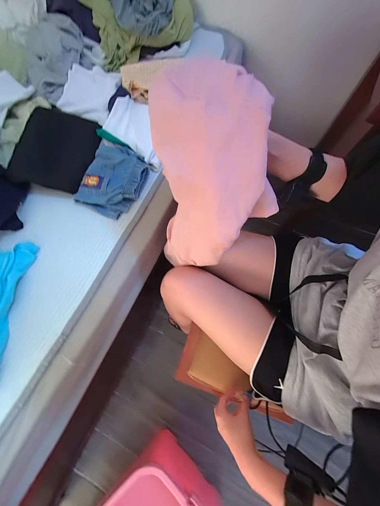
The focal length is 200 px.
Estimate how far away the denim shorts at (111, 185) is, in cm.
52.1
